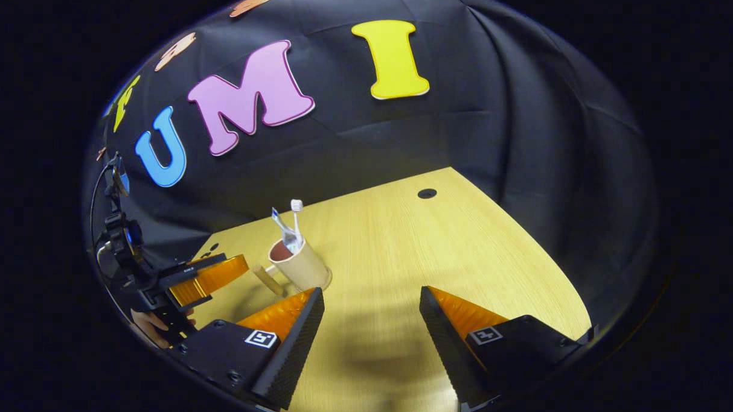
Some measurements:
Of the spot at column 422, row 161 and the spot at column 271, row 258, the one nearer the lens is the spot at column 271, row 258.
The spot at column 474, row 206 sits 40.7 centimetres from the camera.
Of the spot at column 472, row 254 and the spot at column 440, row 301, the one with the larger depth is the spot at column 472, row 254.
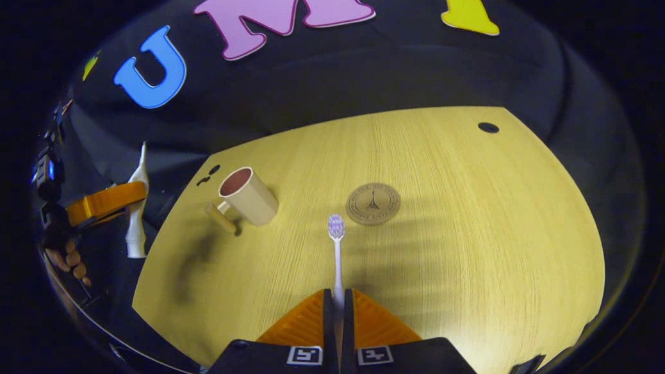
Of the spot at column 254, row 224 and the spot at column 193, row 125, the one nearer the lens is the spot at column 254, row 224.
The spot at column 485, row 130 sits 39.5 centimetres from the camera.
Of the spot at column 472, row 180 and the spot at column 255, row 299, the one with the larger depth is the spot at column 472, row 180.
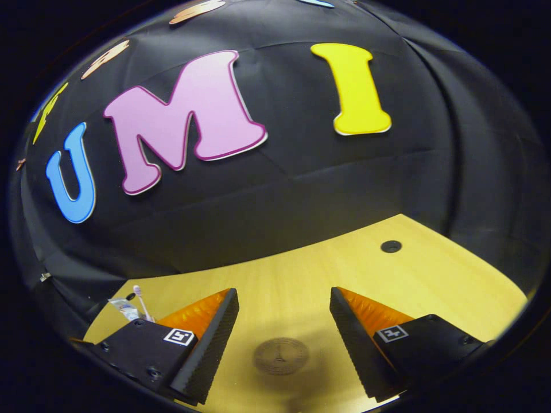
Of the spot at column 385, row 311 and the spot at column 282, row 162, the one nearer the lens is the spot at column 385, row 311.
The spot at column 267, row 104 sits 33.3 centimetres from the camera.
Of the spot at column 184, row 279 and the spot at column 171, row 106, the one with the larger depth is the spot at column 184, row 279.
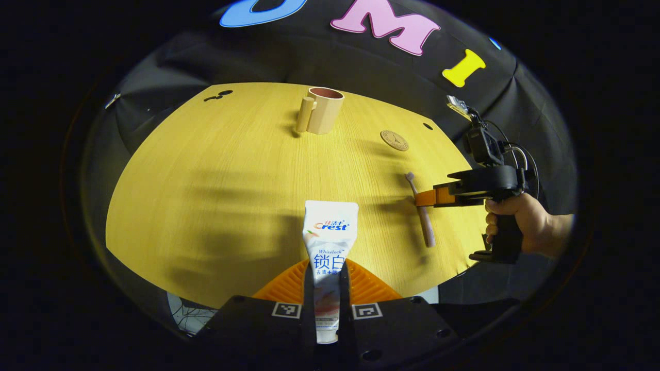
Of the spot at column 349, row 290 and the spot at column 456, row 220, the one nearer the lens is the spot at column 349, row 290.
The spot at column 203, row 158 sits 24.4 centimetres from the camera.
Of the spot at column 244, row 252 and the spot at column 235, row 206, the one with the larger depth is the spot at column 235, row 206.
